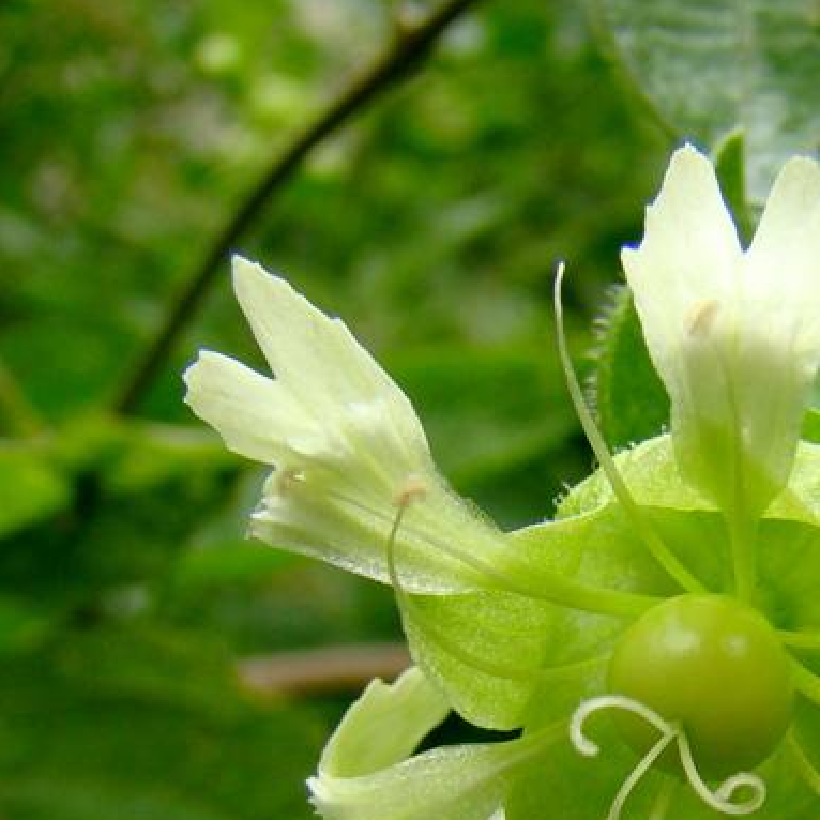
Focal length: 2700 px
What is the depth value of the flower at [666, 639]? -> It's roughly 91 mm from the lens.
the white flower petal at [737, 322] further than 50 mm from cam -> yes
Which is the more distant of the spot at [658, 675] and the spot at [135, 562]? -> Farther: the spot at [135, 562]
Find the distance between the white flower petal at [737, 322] and the round green fruit at [709, 679]. -> Estimated: 12 mm.
distance camera the round green fruit at [709, 679] -> Approximately 90 mm.
For this image, determine the depth of the spot at [73, 778]. -> Roughly 135 mm.
Can you measure the flower at [666, 639] to the spot at [73, 778]? -> Approximately 54 mm.
Report the depth value at the spot at [138, 476]. -> It's about 137 mm away.
